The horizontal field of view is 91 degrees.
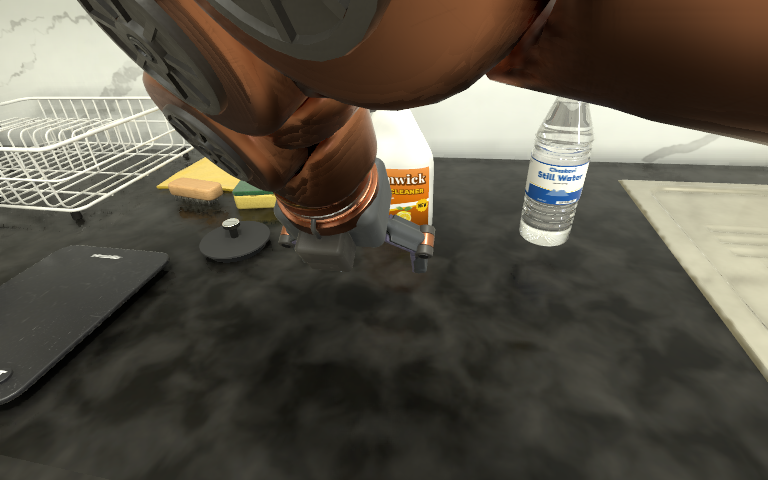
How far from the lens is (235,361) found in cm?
35.8

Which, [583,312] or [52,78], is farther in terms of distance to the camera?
[52,78]

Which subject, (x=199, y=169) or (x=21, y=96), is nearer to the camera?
(x=199, y=169)

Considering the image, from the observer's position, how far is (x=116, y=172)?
786 millimetres

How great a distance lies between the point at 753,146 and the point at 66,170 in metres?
1.267

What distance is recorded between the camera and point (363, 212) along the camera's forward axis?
9.42 inches

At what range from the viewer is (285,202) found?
0.731 ft

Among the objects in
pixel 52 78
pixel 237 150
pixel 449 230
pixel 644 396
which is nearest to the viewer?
pixel 237 150

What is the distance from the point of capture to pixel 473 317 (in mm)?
391

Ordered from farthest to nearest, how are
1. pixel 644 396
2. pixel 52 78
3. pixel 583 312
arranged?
pixel 52 78 > pixel 583 312 > pixel 644 396

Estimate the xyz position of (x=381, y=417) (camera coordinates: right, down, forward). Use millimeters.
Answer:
(-2, 142, 303)

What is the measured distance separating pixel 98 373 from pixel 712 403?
529 millimetres

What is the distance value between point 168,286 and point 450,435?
0.366 meters

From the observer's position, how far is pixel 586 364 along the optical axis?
1.104 feet

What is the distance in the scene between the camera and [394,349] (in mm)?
361

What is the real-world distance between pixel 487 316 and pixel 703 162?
0.591 meters

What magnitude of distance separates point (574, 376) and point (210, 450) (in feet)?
0.989

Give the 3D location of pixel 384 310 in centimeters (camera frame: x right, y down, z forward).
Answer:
(0.1, 7.6, 40.6)

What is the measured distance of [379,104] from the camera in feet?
0.198

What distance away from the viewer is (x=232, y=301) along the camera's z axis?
0.430 m

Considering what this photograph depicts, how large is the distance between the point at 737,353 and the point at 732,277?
0.129 meters

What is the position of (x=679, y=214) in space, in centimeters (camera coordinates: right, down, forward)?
(42.5, -3.7, 54.5)

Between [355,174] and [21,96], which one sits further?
[21,96]
